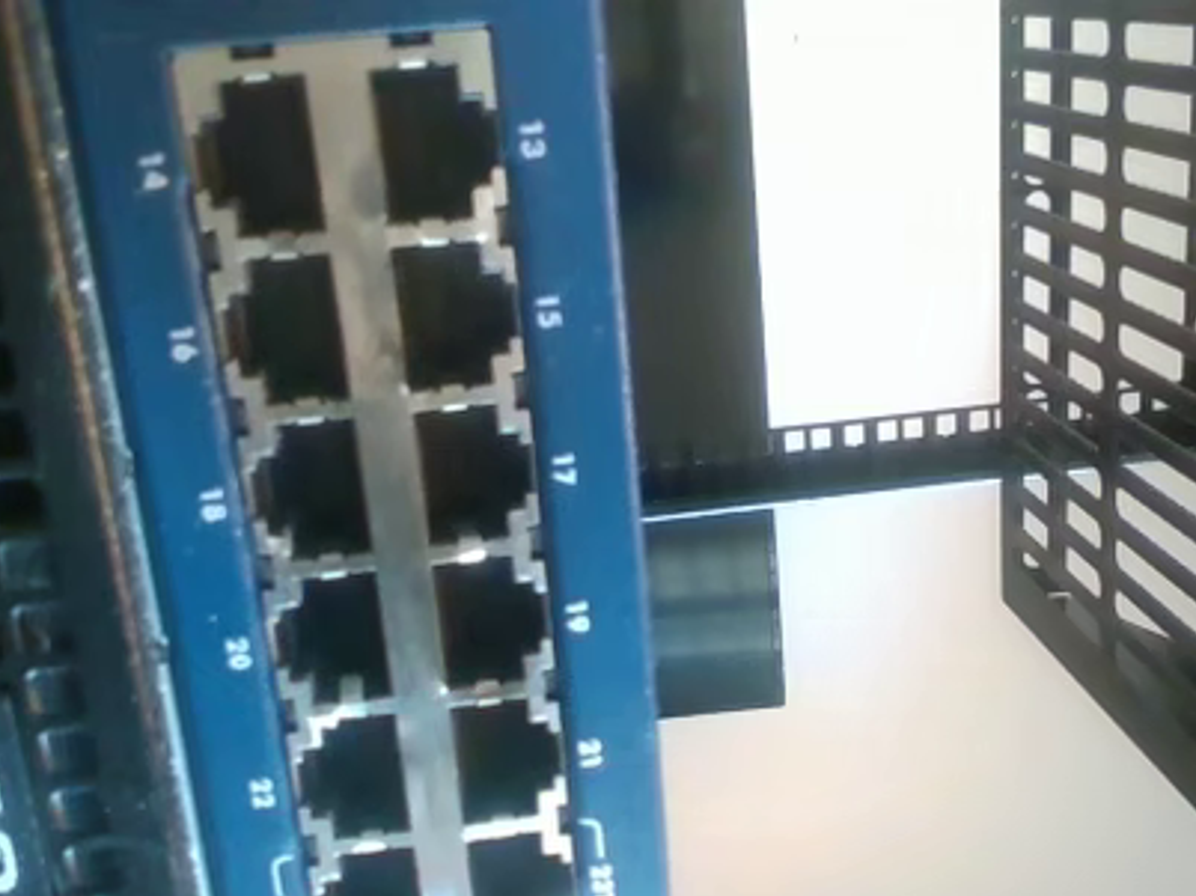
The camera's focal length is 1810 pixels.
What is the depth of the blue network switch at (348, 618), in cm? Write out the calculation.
Real size: about 4.3 cm
Endpoints: (172, 649), (641, 568)
Size in pixels = sqrt((641 - 172)^2 + (649 - 568)^2) = 476 px
Distance = focal length * real size / size in pixels = 1810 * 4.3 / 476 = 16.4 cm
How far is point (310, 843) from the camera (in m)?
0.175
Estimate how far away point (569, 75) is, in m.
0.151
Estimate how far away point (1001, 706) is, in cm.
278.3
